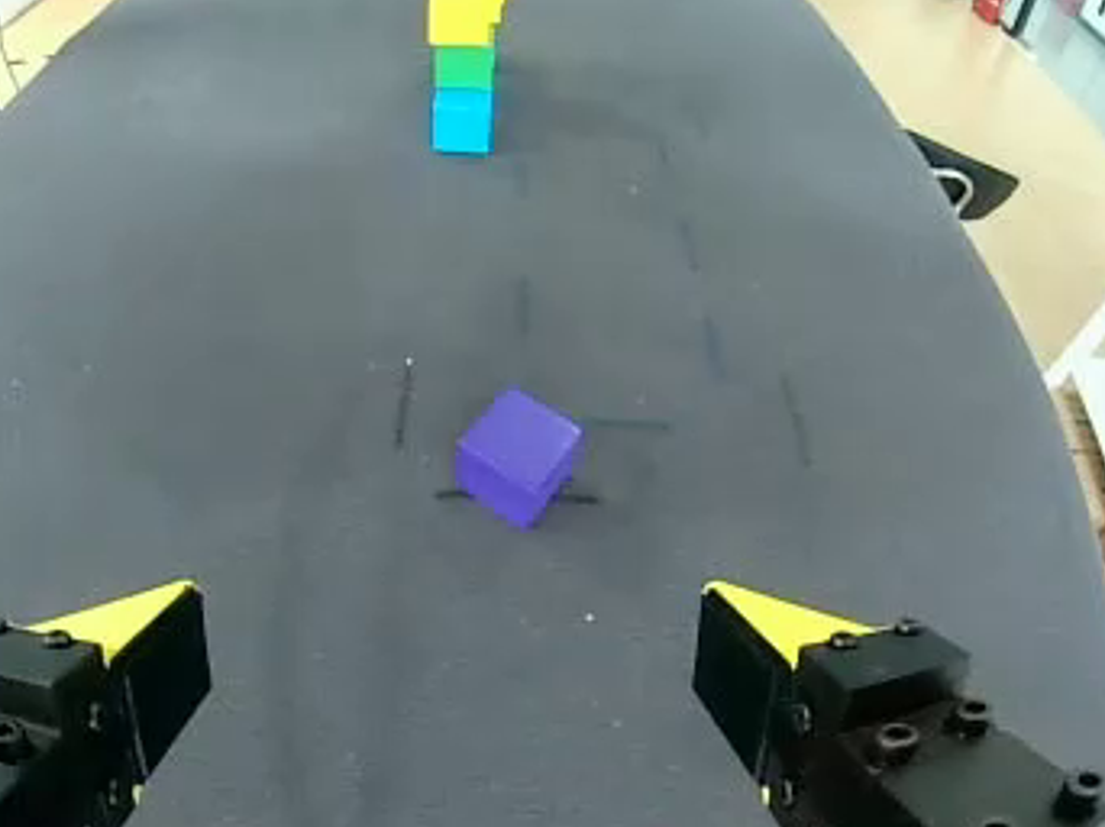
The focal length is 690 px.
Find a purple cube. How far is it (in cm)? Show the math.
Location: (518, 457)
Edge pixels: (476, 424), (561, 488)
Span in the image = √((561 - 476)² + (488 - 424)²) = 106 px
Real span ≈ 3.4 cm
Depth = focal length · real span / span in the image = 690 · 3.4 / 106 = 22.1 cm
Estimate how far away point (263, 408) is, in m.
0.255
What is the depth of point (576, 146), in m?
0.368
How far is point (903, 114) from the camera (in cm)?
198.1
